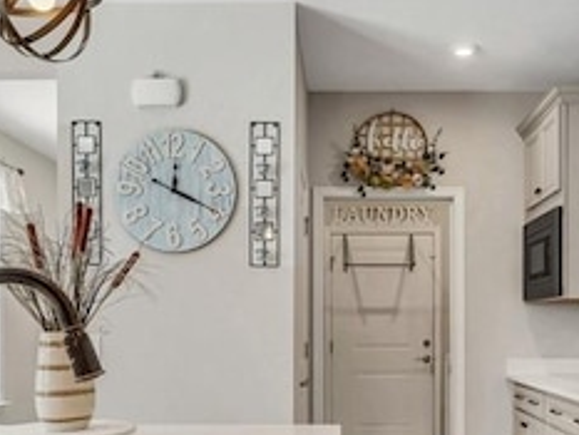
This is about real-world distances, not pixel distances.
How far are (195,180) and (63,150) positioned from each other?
2.15ft

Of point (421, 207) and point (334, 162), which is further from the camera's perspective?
point (421, 207)

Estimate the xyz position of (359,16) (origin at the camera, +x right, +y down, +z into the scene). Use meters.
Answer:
(0.36, -0.95, 3.58)

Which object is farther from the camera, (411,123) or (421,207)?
(421,207)

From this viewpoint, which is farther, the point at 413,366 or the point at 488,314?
the point at 413,366

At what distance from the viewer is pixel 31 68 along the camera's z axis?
371 cm

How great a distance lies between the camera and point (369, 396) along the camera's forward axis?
242 inches

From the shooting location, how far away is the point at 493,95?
15.2 feet

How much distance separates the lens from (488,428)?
4.28m

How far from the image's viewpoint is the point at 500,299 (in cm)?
442

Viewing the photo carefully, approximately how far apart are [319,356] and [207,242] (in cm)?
155

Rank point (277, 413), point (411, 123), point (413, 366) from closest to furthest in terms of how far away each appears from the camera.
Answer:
point (277, 413) < point (411, 123) < point (413, 366)

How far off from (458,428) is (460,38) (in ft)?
7.73

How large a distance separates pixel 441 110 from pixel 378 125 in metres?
0.42

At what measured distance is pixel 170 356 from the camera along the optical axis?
10.8 feet

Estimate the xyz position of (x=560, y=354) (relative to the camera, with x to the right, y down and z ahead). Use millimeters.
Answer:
(1769, 896, 4309)

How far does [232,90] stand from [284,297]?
100 centimetres

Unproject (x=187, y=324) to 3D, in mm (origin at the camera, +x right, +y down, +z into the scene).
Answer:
(-472, 525, 3306)

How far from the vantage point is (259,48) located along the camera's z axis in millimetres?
3475

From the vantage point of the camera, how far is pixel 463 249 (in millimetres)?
4479

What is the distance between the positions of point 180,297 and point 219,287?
0.64ft

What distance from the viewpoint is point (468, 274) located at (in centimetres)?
446

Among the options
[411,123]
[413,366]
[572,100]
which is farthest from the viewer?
[413,366]
